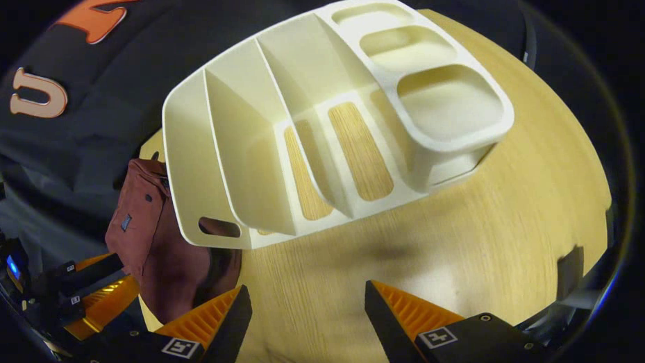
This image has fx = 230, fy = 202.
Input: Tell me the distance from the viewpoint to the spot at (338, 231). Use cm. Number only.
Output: 29.4
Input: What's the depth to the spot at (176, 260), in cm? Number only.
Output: 25.7
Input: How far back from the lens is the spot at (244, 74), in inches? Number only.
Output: 9.3
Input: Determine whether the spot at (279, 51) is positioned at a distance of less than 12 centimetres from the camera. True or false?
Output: False
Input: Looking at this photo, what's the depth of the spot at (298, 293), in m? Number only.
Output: 0.290
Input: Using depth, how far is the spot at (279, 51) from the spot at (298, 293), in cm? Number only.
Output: 36.7
